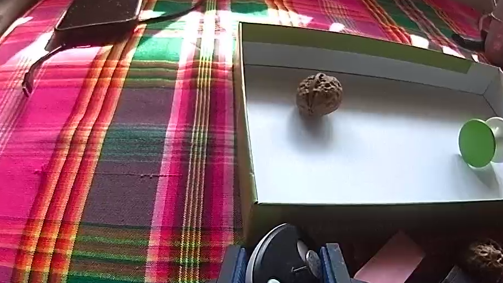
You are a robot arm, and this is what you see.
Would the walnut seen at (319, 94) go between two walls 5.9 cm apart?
yes
